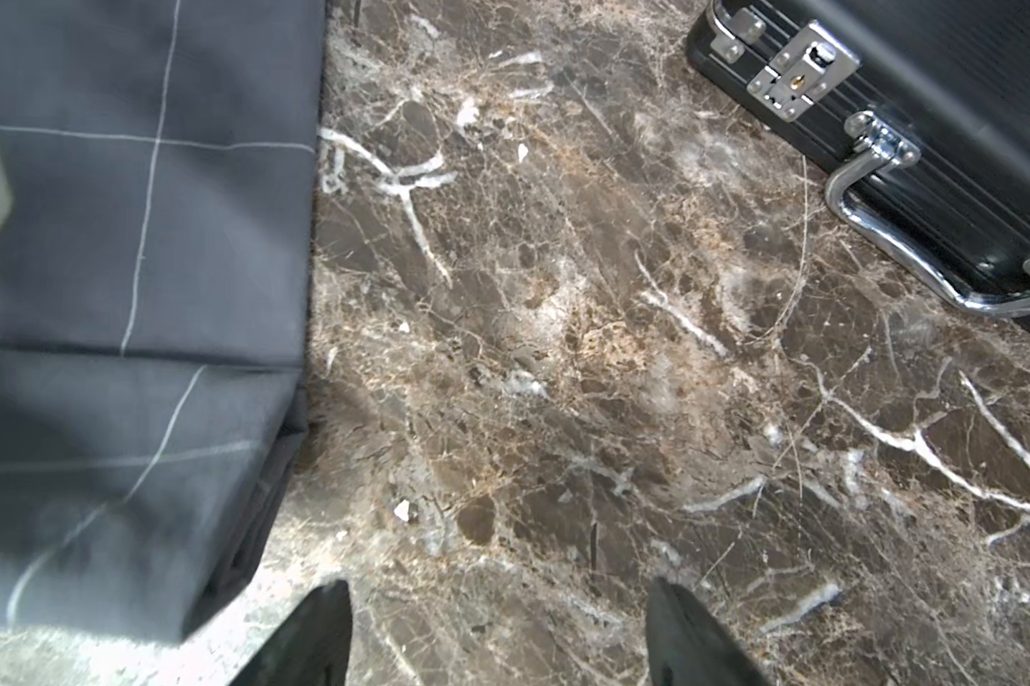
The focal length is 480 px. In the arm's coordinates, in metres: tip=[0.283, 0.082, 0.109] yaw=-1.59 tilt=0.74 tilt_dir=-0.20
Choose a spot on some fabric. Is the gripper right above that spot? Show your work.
Fabric: at (138, 94)
Spot straight below the gripper: (455, 533)
Offset right in the picture: about -0.138 m
Offset up in the picture: about 0.162 m
Picture right, in the arm's axes = (cos(yaw), sin(yaw)) = (cos(-1.59), sin(-1.59)) = (-0.019, -1.000)
Picture up, in the arm's axes = (-sin(yaw), cos(yaw)) = (1.000, -0.019)
Move = offset right * picture right + offset up * picture up = -0.138 * (-0.019, -1.000) + 0.162 * (1.000, -0.019) = (0.165, 0.135) m
Goal = tip + move = (0.283, 0.082) + (0.165, 0.135) = (0.448, 0.217) m
Length of the move = sqrt(0.165^2 + 0.135^2) = 0.213 m
Lined up (within 0.02 m)? 0.213 >= 0.02, so no
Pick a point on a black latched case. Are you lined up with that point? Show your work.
Black latched case: at (951, 34)
Spot straight below the gripper: (455, 533)
Offset right in the picture: about 0.201 m
Offset up in the picture: about 0.192 m
Picture right, in the arm's axes = (cos(yaw), sin(yaw)) = (cos(-1.59), sin(-1.59)) = (-0.019, -1.000)
Picture up, in the arm's axes = (-sin(yaw), cos(yaw)) = (1.000, -0.019)
Move = offset right * picture right + offset up * picture up = 0.201 * (-0.019, -1.000) + 0.192 * (1.000, -0.019) = (0.188, -0.205) m
Goal = tip + move = (0.283, 0.082) + (0.188, -0.205) = (0.471, -0.123) m
Length of the move = sqrt(0.188^2 + (-0.205)^2) = 0.278 m
Lined up (within 0.02 m)? 0.278 >= 0.02, so no
